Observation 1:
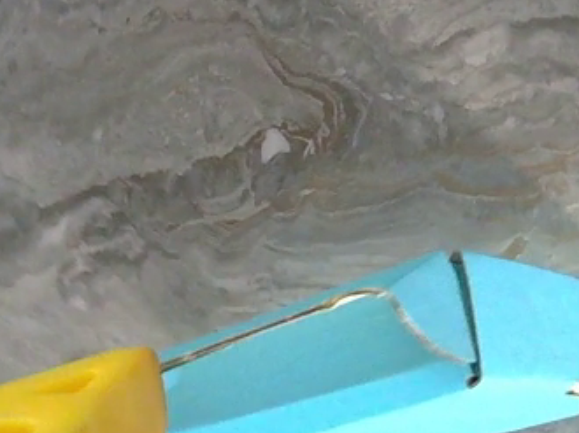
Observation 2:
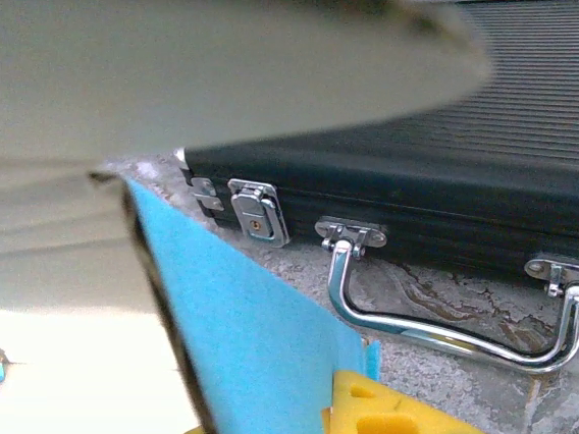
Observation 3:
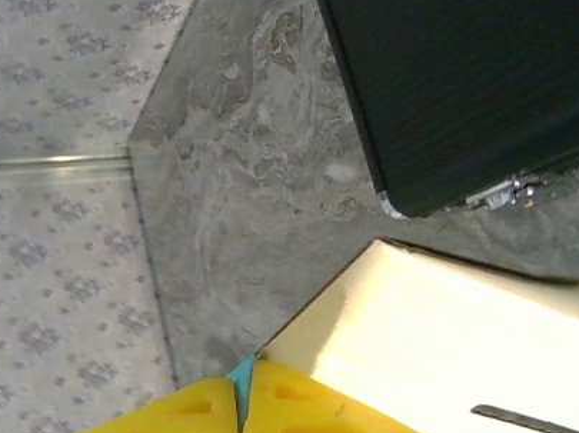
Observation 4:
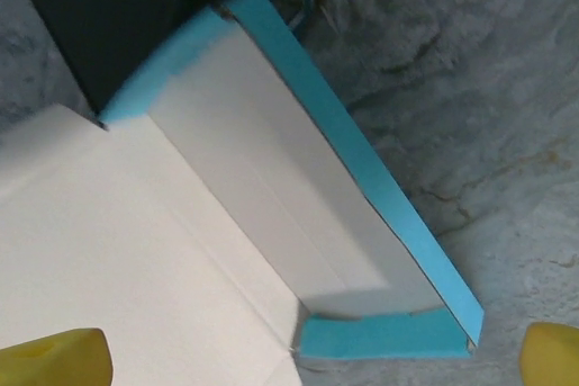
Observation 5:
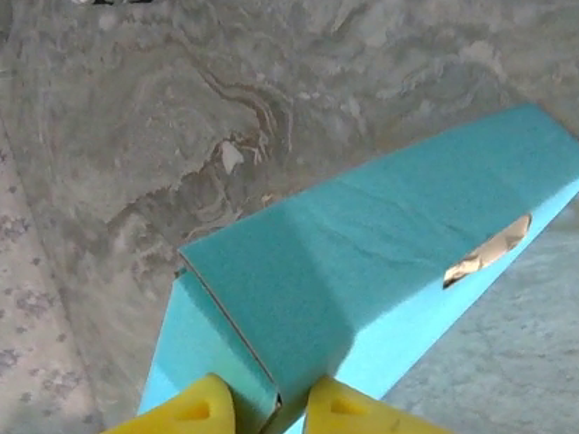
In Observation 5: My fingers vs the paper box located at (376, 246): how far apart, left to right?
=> Probably 20 millimetres to the right.
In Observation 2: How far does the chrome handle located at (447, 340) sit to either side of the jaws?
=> Approximately 50 millimetres to the right.
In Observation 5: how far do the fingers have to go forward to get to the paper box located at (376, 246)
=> Around 19 millimetres forward.
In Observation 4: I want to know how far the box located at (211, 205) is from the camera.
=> Estimated at 286 millimetres.
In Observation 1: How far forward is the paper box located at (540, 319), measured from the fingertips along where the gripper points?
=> Roughly 58 millimetres ahead of the tips.
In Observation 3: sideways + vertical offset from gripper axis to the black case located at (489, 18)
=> Just 93 millimetres to the right and 42 millimetres up.
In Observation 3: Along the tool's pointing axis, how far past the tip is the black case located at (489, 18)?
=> I'd say 138 millimetres.
